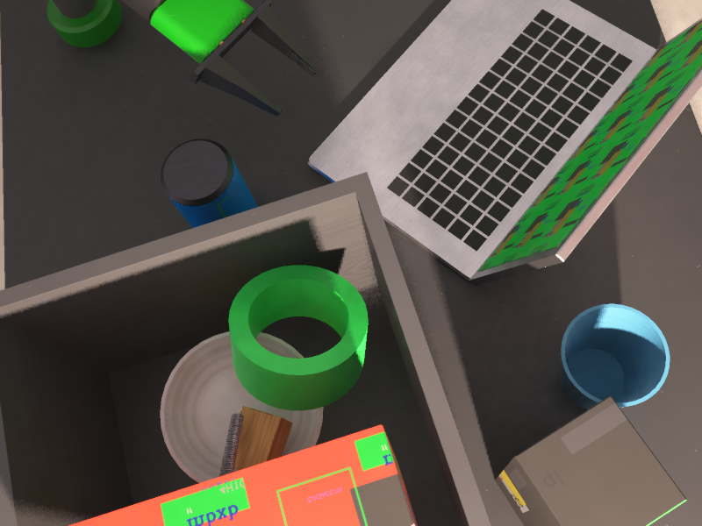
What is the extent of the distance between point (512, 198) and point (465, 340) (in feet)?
0.485

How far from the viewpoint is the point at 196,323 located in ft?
2.312

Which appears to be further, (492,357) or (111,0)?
(111,0)

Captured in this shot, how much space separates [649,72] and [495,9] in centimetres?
18.5

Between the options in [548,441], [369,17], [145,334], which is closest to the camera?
[548,441]

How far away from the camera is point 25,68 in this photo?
2.949 feet

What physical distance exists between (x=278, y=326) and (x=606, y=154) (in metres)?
0.338

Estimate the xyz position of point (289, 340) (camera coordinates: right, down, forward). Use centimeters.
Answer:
(-5.9, 7.4, 75.2)

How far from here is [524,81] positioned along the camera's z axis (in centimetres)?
81.0

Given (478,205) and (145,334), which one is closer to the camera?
(145,334)

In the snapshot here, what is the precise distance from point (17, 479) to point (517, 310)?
449 mm

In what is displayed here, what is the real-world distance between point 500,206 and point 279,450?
0.323 metres

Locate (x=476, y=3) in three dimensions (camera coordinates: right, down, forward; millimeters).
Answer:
(135, -282, 849)

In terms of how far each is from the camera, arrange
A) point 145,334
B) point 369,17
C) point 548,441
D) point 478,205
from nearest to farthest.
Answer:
1. point 548,441
2. point 145,334
3. point 478,205
4. point 369,17

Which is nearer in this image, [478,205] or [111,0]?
[478,205]

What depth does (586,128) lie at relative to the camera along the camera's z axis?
784 mm

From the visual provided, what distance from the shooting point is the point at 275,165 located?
82.2 cm

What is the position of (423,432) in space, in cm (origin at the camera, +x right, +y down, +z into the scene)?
(6.5, 15.4, 70.9)

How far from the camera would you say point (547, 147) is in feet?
2.565

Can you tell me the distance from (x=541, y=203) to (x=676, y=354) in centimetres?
18.3

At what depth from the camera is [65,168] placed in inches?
33.38

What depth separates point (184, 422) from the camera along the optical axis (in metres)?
0.633

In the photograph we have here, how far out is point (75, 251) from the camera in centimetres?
81.3
